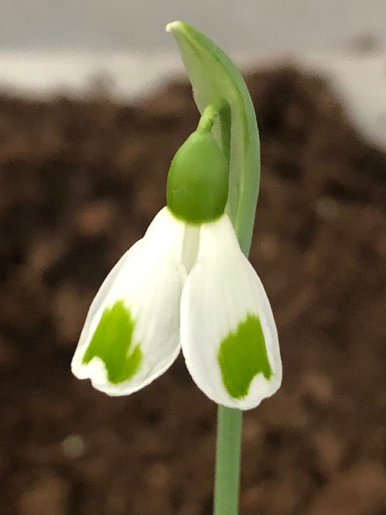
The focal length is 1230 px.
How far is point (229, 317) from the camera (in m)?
0.138
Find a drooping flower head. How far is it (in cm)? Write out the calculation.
Location: (185, 297)
Edges: (195, 381), (204, 118)
Apparent span = sqrt((204 - 195)^2 + (381 - 118)^2) = 263 px
Real span ≈ 3.0 cm
Distance from the camera = focal length * real span / apparent span = 1230 * 3.0 / 263 = 14.0 cm
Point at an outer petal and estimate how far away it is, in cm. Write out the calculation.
Location: (227, 323)
Edges: (211, 223), (244, 408)
Apparent span = sqrt((244 - 211)^2 + (408 - 223)^2) = 188 px
Real span ≈ 2.1 cm
Distance from the camera = focal length * real span / apparent span = 1230 * 2.1 / 188 = 13.7 cm
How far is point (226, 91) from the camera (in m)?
0.150
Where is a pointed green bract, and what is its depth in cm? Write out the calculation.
Location: (239, 113)
Edges: (192, 26), (247, 253)
Apparent span = sqrt((247 - 192)^2 + (253 - 26)^2) = 234 px
Real span ≈ 2.9 cm
Distance from the camera = focal length * real span / apparent span = 1230 * 2.9 / 234 = 15.2 cm
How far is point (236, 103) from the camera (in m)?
0.149
